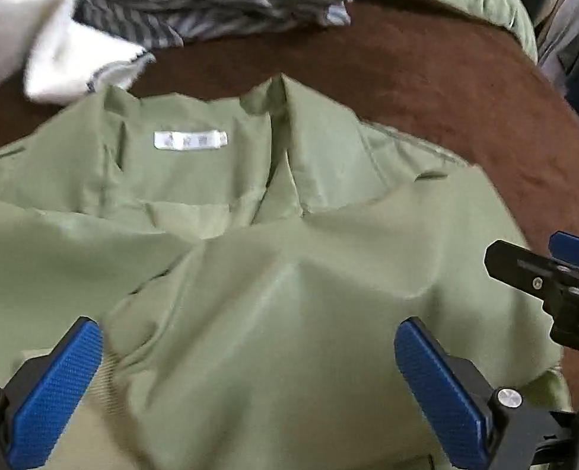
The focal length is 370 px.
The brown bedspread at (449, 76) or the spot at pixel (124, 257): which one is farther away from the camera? the brown bedspread at (449, 76)
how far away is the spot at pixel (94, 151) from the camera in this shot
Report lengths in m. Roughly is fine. 0.23 m
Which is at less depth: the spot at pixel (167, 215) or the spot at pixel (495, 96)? the spot at pixel (167, 215)
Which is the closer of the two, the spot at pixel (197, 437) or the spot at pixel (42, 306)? the spot at pixel (197, 437)
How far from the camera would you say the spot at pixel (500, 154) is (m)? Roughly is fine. 0.39 m
